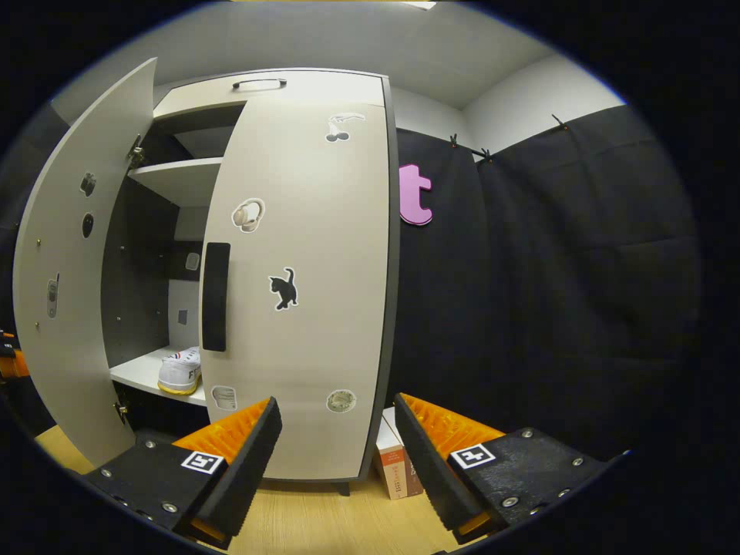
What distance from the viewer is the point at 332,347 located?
20.5cm

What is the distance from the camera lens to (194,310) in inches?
13.78

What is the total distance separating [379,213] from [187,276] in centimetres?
35.5

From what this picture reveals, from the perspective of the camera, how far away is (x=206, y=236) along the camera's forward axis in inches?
6.85

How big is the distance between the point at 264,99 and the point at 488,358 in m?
1.15

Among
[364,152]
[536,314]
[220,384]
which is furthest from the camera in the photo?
[536,314]

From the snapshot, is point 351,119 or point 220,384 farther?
point 351,119

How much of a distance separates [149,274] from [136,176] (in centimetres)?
20.7

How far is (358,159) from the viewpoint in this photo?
229mm

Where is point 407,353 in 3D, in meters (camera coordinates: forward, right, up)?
(0.860, 0.143, -0.310)

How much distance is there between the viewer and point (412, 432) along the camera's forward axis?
9.9cm

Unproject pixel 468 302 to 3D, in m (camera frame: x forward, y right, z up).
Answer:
(0.944, 0.400, -0.111)

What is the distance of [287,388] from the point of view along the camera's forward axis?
7.45 inches

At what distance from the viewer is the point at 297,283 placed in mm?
198

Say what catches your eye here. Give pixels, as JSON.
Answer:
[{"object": "pale shoe cabinet", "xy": [300, 85]}]

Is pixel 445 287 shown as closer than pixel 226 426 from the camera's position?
No

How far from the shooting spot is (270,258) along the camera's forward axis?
192mm
